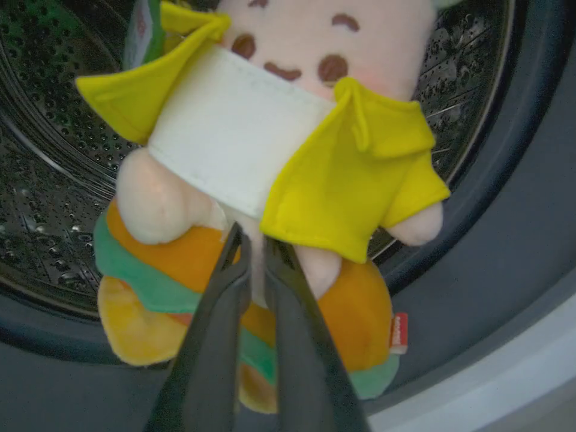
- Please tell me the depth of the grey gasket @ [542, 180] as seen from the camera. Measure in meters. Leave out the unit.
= 0.132
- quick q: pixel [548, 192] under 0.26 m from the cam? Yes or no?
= Yes.
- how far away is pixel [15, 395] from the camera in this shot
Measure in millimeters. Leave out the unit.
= 130
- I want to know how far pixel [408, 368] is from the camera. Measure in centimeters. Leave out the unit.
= 17.0
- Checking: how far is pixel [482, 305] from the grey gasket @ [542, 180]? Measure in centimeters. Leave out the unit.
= 6.6
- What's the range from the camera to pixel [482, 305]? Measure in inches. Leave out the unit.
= 6.1
